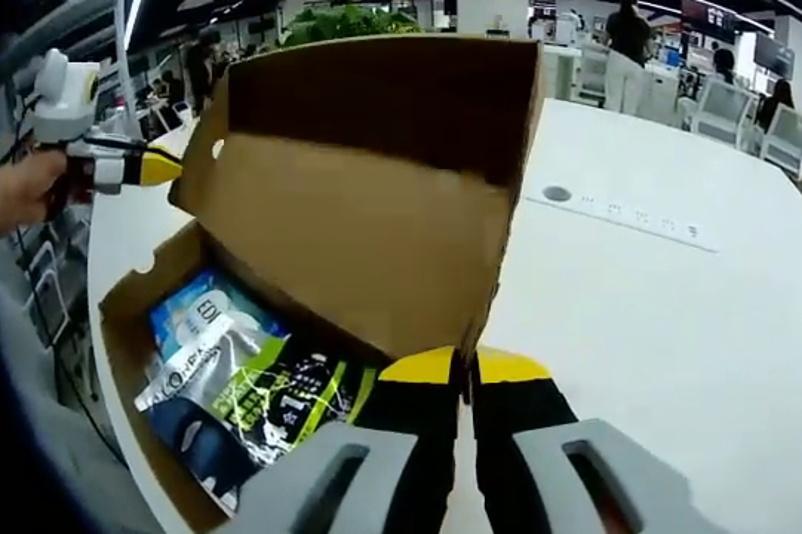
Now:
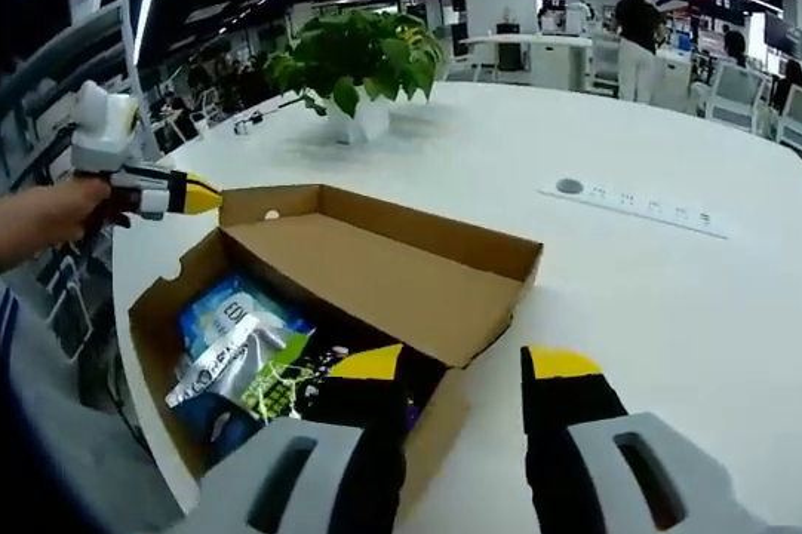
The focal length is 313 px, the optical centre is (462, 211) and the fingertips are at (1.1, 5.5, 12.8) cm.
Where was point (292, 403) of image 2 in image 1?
[265, 413]
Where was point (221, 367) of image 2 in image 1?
[192, 370]
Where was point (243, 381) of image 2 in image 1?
[215, 387]
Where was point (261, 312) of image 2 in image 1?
[236, 312]
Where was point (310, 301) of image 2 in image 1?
[285, 304]
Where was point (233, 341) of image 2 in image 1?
[205, 343]
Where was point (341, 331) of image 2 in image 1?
[319, 338]
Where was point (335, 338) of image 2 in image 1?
[313, 345]
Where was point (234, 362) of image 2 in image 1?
[206, 366]
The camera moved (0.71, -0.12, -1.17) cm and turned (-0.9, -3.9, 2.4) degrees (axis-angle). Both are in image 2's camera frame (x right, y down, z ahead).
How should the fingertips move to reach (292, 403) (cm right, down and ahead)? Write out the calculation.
In image 1: (265, 413)
Lens distortion: too large to triangulate
Depth ≈ 14.1 cm
Right of the camera ≈ -10.2 cm
Down from the camera ≈ 11.5 cm
Offset = (right, down, depth) - fingertips = (-10.2, 11.5, 14.1) - (1.1, 5.5, 12.8) = (-11.3, 6.0, 1.3) cm
If I closed now, would that point be between the fingertips? no
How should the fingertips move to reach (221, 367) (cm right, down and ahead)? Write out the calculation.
In image 1: (192, 370)
Lens distortion: too large to triangulate
Depth ≈ 15.9 cm
Right of the camera ≈ -18.0 cm
Down from the camera ≈ 11.6 cm
Offset = (right, down, depth) - fingertips = (-18.0, 11.6, 15.9) - (1.1, 5.5, 12.8) = (-19.1, 6.1, 3.1) cm
If I closed now, would that point be between the fingertips? no
